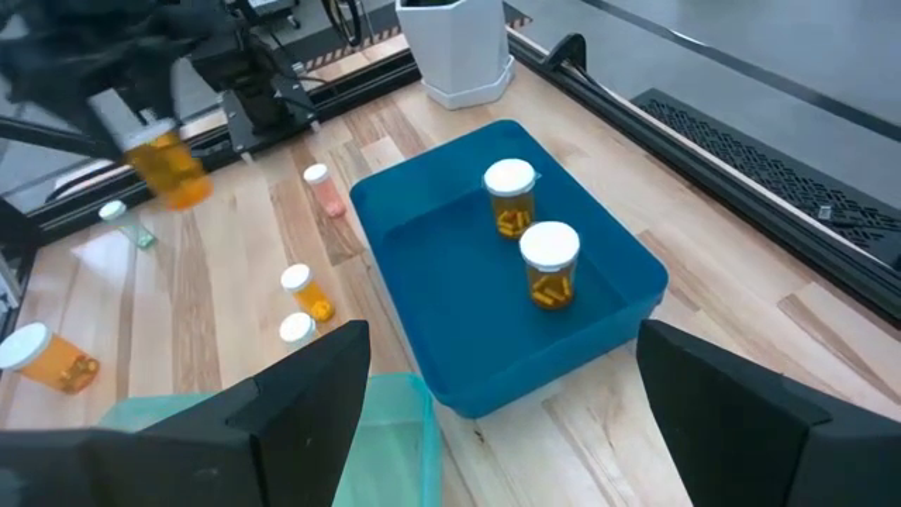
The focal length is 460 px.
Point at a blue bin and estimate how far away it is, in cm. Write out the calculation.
Pixel: (496, 345)
Endpoints: (397, 310), (603, 207)
Size in the image = sqrt((603 - 397)^2 + (310 - 207)^2) = 230 px
Physical size ≈ 20.5 cm
Depth = focal length * physical size / size in the image = 460 * 20.5 / 230 = 41.0 cm
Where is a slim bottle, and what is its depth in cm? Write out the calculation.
Pixel: (317, 176)
Endpoints: (312, 167), (337, 216)
Size in the image = sqrt((337 - 312)^2 + (216 - 167)^2) = 55 px
Physical size ≈ 6.6 cm
Depth = focal length * physical size / size in the image = 460 * 6.6 / 55 = 55.2 cm
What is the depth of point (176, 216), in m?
0.628
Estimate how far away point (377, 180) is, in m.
0.469
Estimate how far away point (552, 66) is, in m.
0.638
